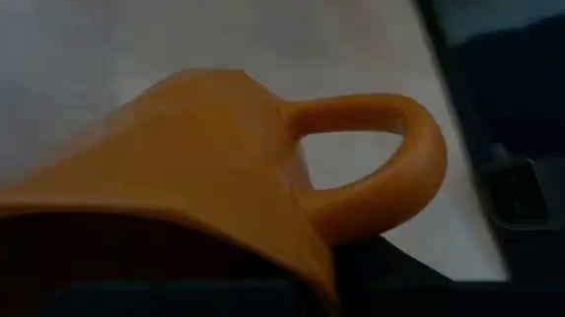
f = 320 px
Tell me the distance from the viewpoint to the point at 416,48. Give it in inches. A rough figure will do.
10 in
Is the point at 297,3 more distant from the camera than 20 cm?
Yep
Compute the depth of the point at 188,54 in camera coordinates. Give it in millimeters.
233 mm
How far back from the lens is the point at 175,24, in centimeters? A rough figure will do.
24 cm
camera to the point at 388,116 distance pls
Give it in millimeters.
88 mm
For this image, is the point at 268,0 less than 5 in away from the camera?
Nope
